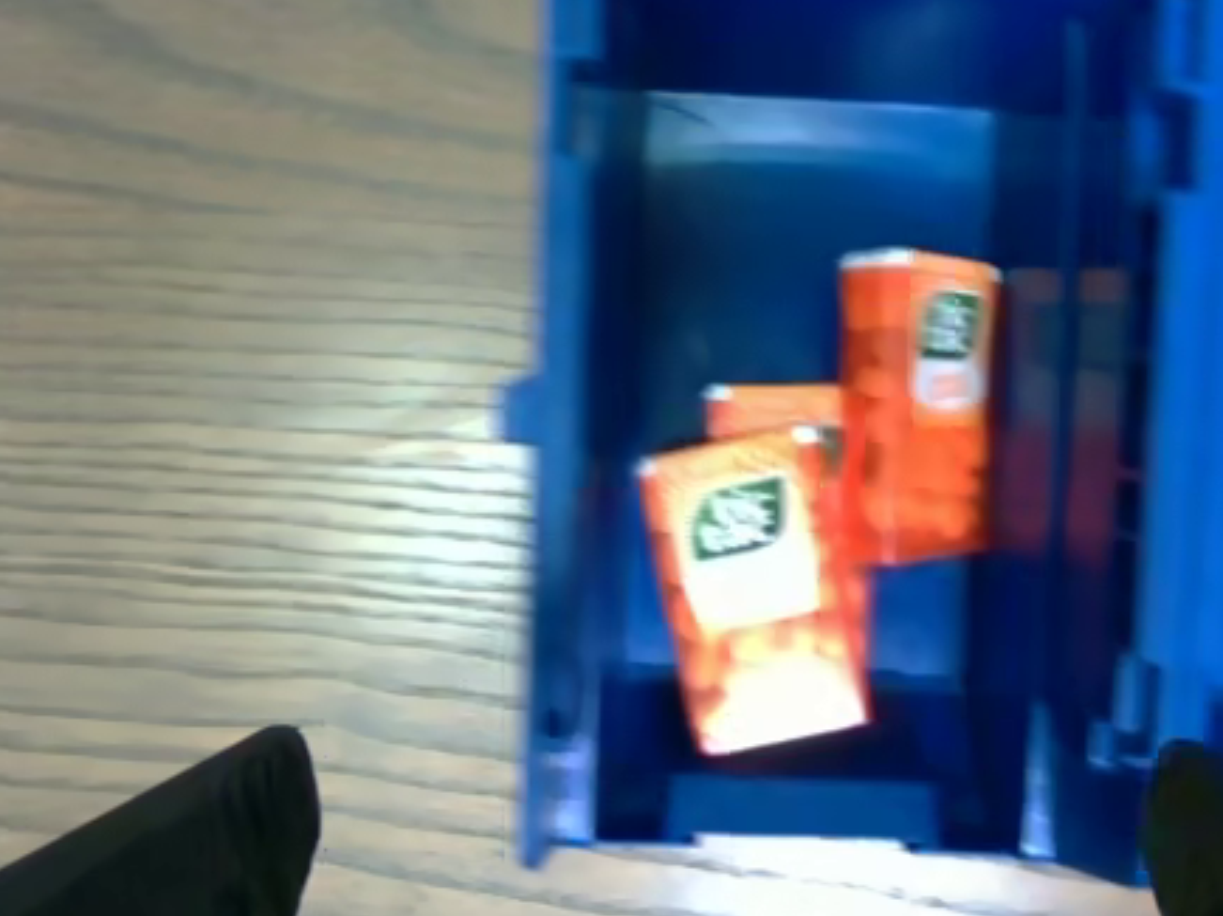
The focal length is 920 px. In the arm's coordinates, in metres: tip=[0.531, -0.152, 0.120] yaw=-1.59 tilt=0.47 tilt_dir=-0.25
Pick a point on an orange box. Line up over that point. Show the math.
Orange box: pixel (750, 565)
Spot straight below the gripper: (690, 631)
Offset right in the picture ≈ 0.012 m
Offset up in the picture ≈ 0.014 m
Picture right, in the arm's axes = (cos(yaw), sin(yaw)) = (cos(-1.59), sin(-1.59)) = (-0.019, -1.000)
Picture up, in the arm's axes = (-sin(yaw), cos(yaw)) = (1.000, -0.019)
Move = offset right × picture right + offset up × picture up = 0.012 × (-0.019, -1.000) + 0.014 × (1.000, -0.019) = (0.014, -0.012) m
Target = tip + move = (0.531, -0.152) + (0.014, -0.012) = (0.545, -0.164) m
Length of the move = √(0.014² + (-0.012)²) = 0.018 m
Lined up before the move (within 0.02 m)? 0.018 < 0.02, so yes
